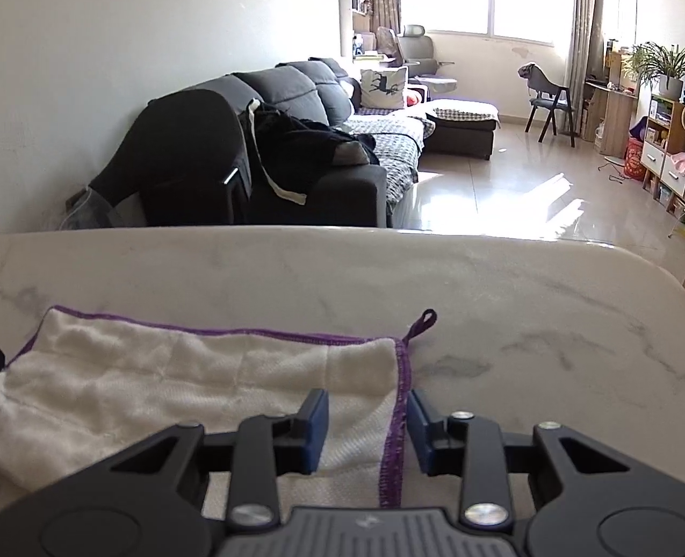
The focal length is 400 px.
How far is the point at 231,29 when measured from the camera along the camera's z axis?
5.396 ft

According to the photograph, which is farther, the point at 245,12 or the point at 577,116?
the point at 577,116

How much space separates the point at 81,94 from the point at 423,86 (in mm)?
2977

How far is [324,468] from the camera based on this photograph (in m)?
0.16

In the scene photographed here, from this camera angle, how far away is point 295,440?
91mm

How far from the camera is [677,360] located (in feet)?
0.62

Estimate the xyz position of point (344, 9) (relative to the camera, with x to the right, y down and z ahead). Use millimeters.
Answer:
(-29, -2600, 3236)

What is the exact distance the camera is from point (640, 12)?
2.55m

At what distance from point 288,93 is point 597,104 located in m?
3.55

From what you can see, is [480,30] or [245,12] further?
[480,30]

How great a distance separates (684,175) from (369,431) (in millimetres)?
2904

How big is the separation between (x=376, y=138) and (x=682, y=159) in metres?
2.11

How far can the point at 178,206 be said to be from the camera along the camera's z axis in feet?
3.69

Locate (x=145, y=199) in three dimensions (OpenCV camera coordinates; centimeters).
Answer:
(-64.6, -26.2, 118.0)

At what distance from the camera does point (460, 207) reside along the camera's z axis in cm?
221.5

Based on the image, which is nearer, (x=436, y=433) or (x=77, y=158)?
(x=436, y=433)

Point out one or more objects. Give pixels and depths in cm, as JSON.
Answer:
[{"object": "dark sofa", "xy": [189, 143], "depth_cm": 98.9}, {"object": "towel", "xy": [350, 390], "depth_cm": 19.9}]

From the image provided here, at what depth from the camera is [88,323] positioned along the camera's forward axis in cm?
26.6
